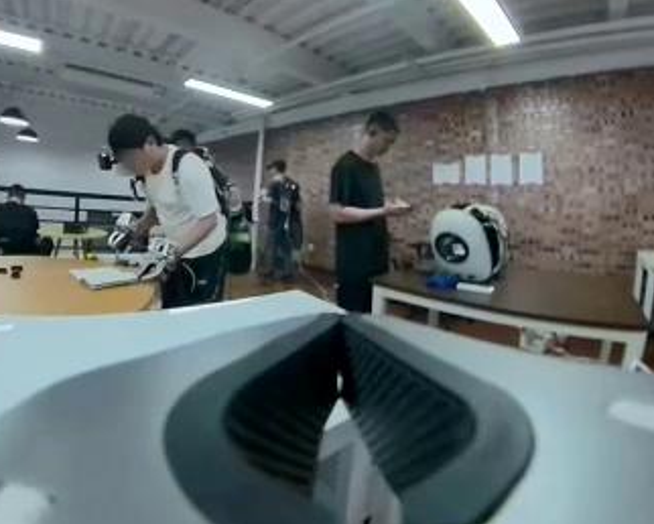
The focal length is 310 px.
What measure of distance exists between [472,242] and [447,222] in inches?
5.55

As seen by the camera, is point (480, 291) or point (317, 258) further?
point (317, 258)

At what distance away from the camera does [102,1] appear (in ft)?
4.87

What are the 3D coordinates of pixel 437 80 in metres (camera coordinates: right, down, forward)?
(1.221, -1.898, 2.788)

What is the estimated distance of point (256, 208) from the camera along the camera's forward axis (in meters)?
4.86

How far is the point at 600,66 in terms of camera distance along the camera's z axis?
1.76m

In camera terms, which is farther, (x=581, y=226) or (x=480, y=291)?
(x=581, y=226)

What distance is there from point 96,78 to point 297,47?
276.6 cm

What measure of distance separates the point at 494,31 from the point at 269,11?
204.8cm

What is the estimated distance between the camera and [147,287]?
1.16m

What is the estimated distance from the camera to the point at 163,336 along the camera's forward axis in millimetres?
322

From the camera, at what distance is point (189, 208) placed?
4.275 feet

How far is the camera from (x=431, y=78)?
282.7 centimetres

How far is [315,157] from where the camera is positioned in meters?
4.10

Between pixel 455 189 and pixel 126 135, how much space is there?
2.84m

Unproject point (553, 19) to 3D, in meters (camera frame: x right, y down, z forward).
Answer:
(2.159, -2.078, 1.838)

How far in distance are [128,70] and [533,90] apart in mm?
4845

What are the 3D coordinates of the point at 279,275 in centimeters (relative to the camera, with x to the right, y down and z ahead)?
(-60.0, 17.7, 396.0)

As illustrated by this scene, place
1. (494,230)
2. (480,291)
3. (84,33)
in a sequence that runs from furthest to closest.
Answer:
(84,33), (494,230), (480,291)

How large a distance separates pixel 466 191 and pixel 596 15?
2.15 meters

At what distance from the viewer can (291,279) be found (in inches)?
153.77

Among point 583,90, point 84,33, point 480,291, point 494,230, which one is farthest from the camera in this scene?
point 84,33

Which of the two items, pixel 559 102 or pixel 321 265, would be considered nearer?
pixel 559 102
